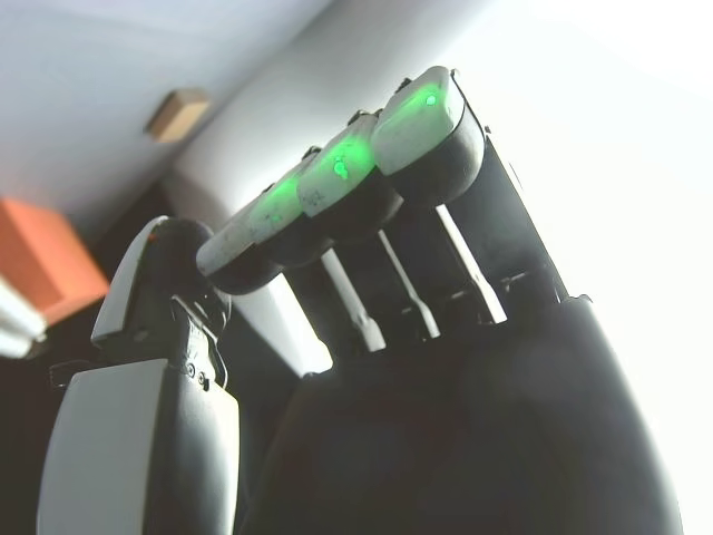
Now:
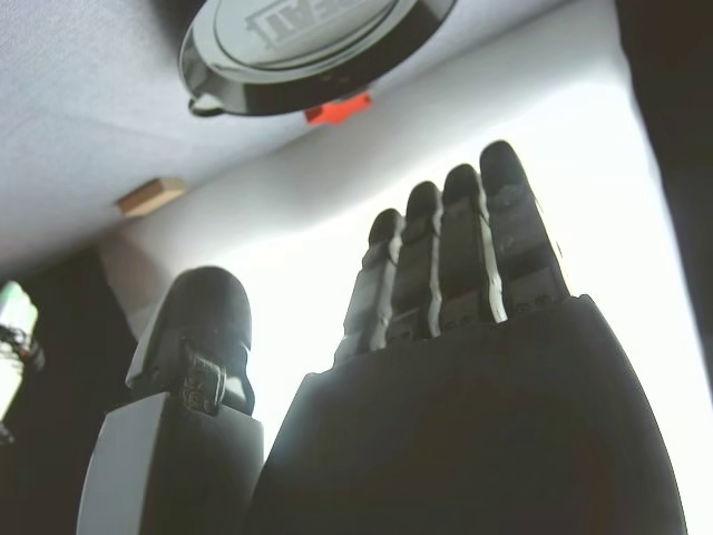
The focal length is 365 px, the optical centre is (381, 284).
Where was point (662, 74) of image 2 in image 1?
out of view
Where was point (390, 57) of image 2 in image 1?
out of view
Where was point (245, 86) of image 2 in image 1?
out of view
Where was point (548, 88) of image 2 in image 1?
out of view
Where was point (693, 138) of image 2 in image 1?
out of view
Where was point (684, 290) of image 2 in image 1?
out of view
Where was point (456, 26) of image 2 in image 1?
out of view
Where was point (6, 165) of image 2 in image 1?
out of view
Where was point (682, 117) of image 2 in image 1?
out of view
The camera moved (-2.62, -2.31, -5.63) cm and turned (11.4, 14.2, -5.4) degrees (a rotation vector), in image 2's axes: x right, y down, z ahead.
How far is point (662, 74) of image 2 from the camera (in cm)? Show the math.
In image 1: out of view, so can't triangulate
Depth by eye ≈ 33.3 cm
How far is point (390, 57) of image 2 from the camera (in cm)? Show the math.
In image 1: out of view, so can't triangulate
Depth by eye ≈ 24.8 cm
